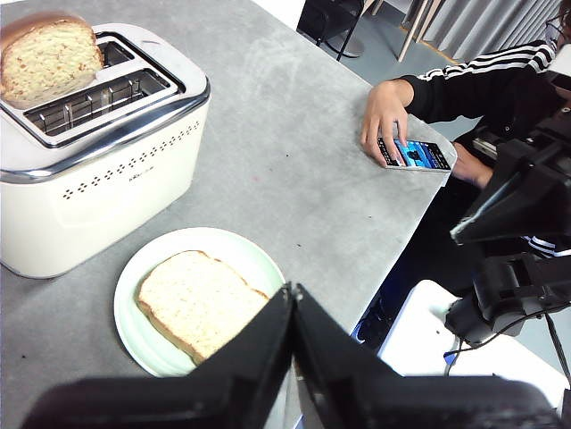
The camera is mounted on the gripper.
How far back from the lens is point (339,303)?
approximately 55.5 cm
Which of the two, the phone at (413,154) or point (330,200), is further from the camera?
the phone at (413,154)
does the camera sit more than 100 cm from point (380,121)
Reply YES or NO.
NO
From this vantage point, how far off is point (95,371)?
approximately 41.0 cm
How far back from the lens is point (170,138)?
approximately 42.5 cm
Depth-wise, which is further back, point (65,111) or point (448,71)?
point (448,71)
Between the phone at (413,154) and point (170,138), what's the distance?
approximately 54.9 cm
